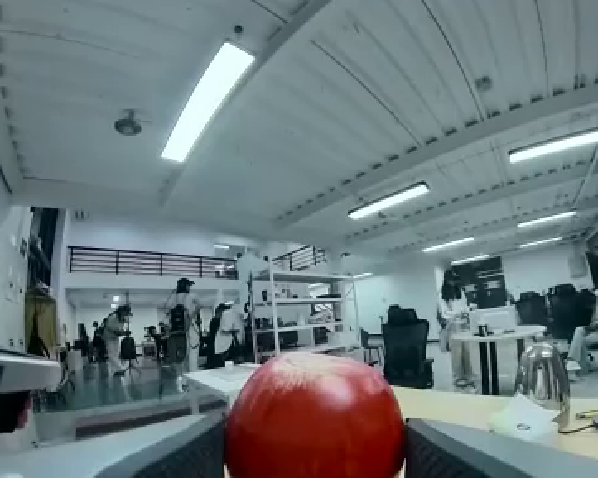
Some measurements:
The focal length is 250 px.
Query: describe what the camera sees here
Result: A round red object is held between two gripper fingers above a table, with a large room behind it containing people, office chairs, white shelves and ceiling lights.
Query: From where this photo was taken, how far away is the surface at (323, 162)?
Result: roughly 2.98 m
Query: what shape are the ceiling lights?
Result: They're long, narrow rectangles.
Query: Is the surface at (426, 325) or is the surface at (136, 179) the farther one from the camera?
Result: the surface at (136, 179)
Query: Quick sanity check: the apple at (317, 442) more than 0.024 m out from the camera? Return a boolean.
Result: true
